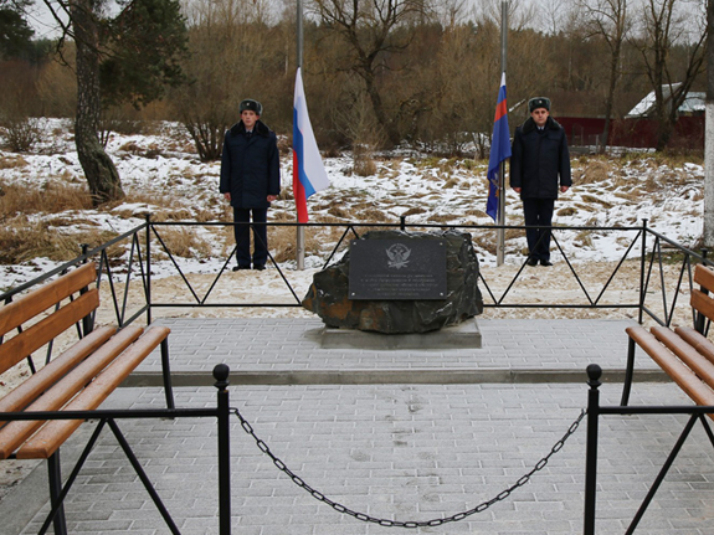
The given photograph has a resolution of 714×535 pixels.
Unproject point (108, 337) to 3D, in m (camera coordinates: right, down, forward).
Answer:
(-1.55, 0.43, 5.10)

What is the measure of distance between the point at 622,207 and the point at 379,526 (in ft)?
41.7

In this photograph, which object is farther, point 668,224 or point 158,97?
point 158,97

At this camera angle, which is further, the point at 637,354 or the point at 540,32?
the point at 540,32

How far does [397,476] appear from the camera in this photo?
4377 millimetres

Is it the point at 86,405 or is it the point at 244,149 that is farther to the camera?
the point at 244,149

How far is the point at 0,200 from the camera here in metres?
14.8

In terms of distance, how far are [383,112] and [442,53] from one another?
2856 millimetres

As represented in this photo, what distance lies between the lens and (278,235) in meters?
12.8

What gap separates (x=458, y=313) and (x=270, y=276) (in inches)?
143

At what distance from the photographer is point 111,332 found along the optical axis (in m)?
5.16

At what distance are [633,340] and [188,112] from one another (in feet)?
60.8

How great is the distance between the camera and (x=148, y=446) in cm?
486

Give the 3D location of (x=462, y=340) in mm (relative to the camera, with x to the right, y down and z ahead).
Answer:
(856, 595, 6516)

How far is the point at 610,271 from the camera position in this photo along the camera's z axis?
1049cm

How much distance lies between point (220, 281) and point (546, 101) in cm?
455

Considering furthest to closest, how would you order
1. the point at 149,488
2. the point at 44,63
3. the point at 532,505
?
the point at 44,63 > the point at 532,505 > the point at 149,488

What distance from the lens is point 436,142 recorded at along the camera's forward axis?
82.1 ft

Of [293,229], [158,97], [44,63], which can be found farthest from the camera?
[44,63]

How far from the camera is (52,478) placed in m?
3.64

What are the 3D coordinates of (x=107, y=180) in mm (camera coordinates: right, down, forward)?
(-5040, -1757, 16541)

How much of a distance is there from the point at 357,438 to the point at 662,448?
1824 millimetres

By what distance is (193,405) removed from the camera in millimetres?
5663
